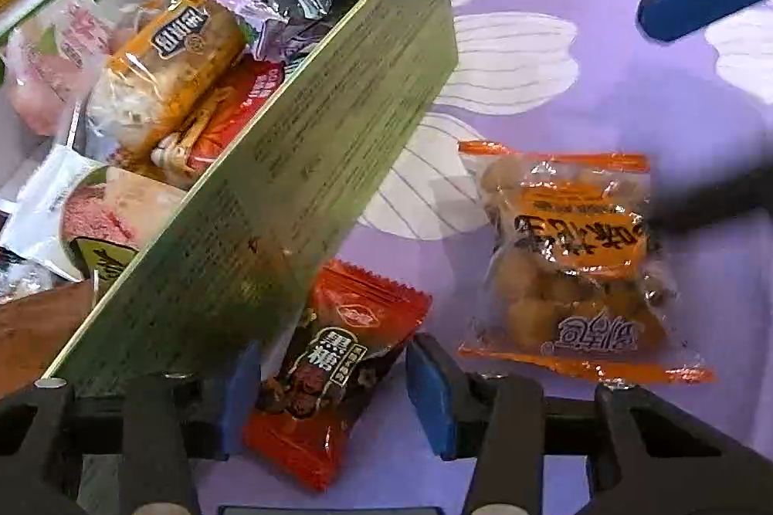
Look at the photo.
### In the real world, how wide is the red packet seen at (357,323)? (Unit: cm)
2.7 cm

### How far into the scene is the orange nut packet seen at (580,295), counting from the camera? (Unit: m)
0.144 m

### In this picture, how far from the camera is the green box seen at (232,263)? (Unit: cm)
15.2 cm

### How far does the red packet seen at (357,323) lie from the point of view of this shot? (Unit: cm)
16.5 cm

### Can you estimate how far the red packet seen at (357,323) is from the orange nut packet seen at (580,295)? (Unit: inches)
2.5 in

